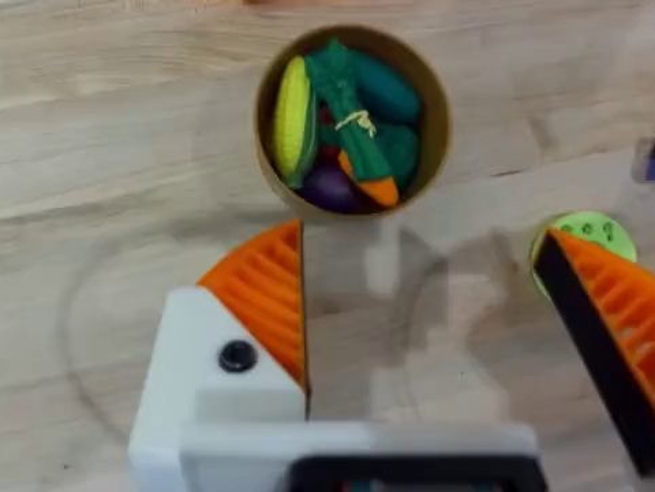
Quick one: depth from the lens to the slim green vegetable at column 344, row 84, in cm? I'd estimate 38.6 centimetres.
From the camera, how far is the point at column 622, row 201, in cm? Its depth is about 49.2 centimetres.
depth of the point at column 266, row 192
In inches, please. The point at column 266, row 192 sits about 17.7 inches away.
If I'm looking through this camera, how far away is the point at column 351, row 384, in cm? Roughly 42.9 centimetres from the viewpoint.
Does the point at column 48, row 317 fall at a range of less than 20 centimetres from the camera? No.
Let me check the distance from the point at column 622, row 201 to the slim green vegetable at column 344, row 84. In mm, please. Somewhere around 301 millimetres.
